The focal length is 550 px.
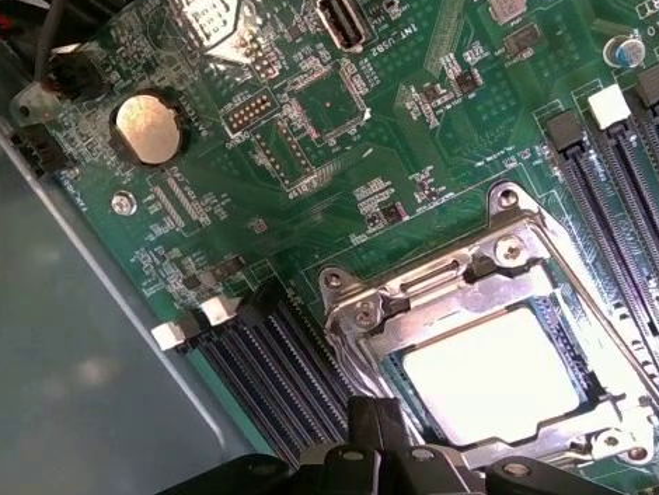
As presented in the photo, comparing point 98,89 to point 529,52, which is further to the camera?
point 98,89

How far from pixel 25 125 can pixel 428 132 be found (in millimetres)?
123

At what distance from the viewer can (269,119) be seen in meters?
0.156

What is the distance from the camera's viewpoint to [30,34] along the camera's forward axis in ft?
0.478

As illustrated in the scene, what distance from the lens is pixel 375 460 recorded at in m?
0.105

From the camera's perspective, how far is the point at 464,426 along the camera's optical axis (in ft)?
0.567

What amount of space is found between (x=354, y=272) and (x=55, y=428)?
92 mm

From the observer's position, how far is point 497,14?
0.133m

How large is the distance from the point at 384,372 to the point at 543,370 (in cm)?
4.8

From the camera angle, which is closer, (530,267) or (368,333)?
(530,267)

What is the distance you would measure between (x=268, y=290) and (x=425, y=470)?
0.262 ft

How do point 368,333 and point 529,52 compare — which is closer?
point 529,52

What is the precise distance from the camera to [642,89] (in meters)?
0.118

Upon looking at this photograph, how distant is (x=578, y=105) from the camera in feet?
0.454

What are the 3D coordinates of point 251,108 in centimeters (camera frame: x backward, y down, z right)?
(-15.6, -3.9, -2.2)

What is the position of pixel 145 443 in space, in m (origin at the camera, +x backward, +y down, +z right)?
(-0.167, 0.059, -0.056)

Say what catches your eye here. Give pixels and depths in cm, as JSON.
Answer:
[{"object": "cpu", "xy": [495, 370], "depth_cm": 16.3}, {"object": "metal-framed socket", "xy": [501, 323], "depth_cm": 15.7}, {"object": "green motherboard", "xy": [363, 97], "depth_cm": 14.8}]

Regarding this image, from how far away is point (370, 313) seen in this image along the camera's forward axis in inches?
6.55
